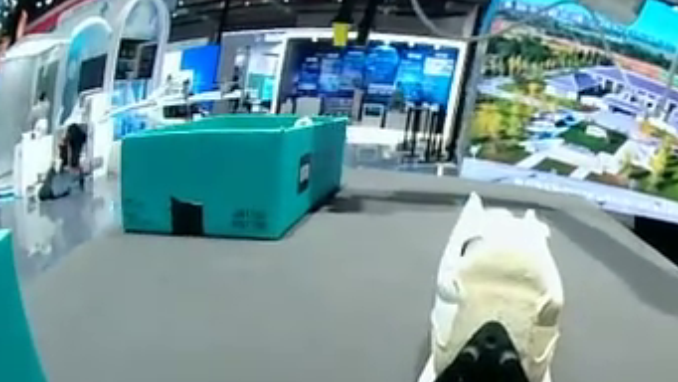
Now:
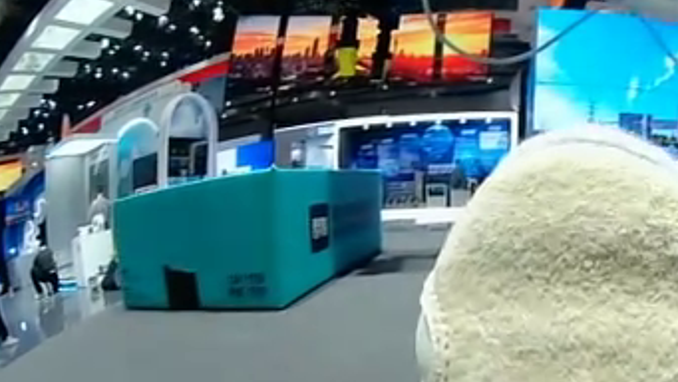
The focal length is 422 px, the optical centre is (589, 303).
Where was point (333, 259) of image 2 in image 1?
[309, 197]
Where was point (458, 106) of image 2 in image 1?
[409, 28]
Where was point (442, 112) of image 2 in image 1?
[392, 33]
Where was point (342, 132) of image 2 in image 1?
[291, 42]
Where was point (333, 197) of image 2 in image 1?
[314, 147]
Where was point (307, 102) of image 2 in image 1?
[259, 7]
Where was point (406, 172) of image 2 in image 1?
[346, 88]
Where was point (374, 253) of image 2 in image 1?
[335, 190]
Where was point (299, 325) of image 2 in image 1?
[296, 255]
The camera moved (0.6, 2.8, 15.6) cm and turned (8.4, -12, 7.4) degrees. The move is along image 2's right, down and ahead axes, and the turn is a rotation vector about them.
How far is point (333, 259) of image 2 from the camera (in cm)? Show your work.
In image 1: (309, 197)
Lens distortion: too large to triangulate
Estimated depth ≈ 46.3 cm
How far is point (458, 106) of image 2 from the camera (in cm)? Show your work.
In image 1: (409, 28)
Lens distortion: too large to triangulate
Estimated depth ≈ 454.1 cm
